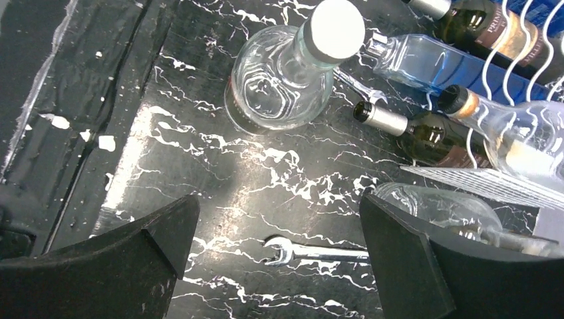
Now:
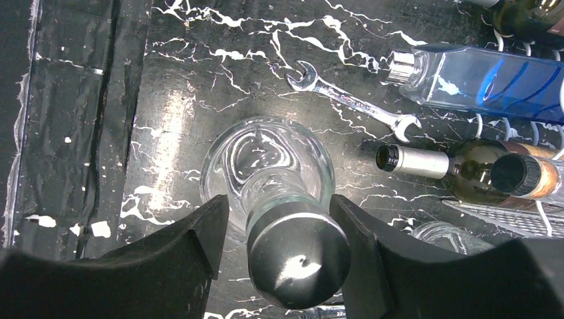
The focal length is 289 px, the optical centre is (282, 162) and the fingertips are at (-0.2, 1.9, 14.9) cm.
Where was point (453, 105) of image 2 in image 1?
[413, 78]
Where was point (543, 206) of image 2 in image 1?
[475, 156]
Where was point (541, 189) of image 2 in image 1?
[468, 109]
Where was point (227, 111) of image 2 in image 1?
[240, 58]
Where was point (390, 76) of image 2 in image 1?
[368, 51]
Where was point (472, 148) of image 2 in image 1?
[425, 115]
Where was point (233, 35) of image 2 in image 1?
[253, 2]
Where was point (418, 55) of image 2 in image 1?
[389, 40]
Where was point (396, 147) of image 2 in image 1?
[370, 104]
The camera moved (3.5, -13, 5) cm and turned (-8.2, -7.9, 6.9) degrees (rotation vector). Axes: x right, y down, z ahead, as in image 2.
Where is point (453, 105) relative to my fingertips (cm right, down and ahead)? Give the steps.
Same point in image 1: (413, 78)
Lens distortion: small
Without the rotation = (413, 78) rotated by (8.2, 7.9, -6.9) degrees = (459, 2)
Disparity in y = 2 − 105 = -103 px
Pixels from centre = 2 − 162 = -160 px
Depth = (focal length × move down − pixels from centre × move ahead) / disparity = (289 × (-13) − (-160) × 5) / (-103) = (-3757 − (-800)) / (-103) = -2957 / (-103) = 28.7 cm
Right of the camera ≈ 17.2 cm
Down from the camera ≈ -5.7 cm
Offset = (right, down, depth) − fingertips = (17.2, -5.7, 28.7) − (-0.2, 1.9, 14.9) = (17.4, -7.6, 13.8) cm
Between the fingers? no
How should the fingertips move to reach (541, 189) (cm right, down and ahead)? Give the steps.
Same point in image 1: (468, 109)
Lens distortion: small
Without the rotation = (468, 109) rotated by (8.2, 7.9, -6.9) degrees = (529, 28)
Disparity in y = 28 − 189 = -161 px
Pixels from centre = 28 − 162 = -134 px
Depth = (focal length × move down − pixels from centre × move ahead) / disparity = (289 × (-13) − (-134) × 5) / (-161) = (-3757 − (-670)) / (-161) = -3087 / (-161) = 19.2 cm
Right of the camera ≈ 17.5 cm
Down from the camera ≈ 1.8 cm
Offset = (right, down, depth) − fingertips = (17.5, 1.8, 19.2) − (-0.2, 1.9, 14.9) = (17.7, -0.1, 4.3) cm
Between the fingers? no
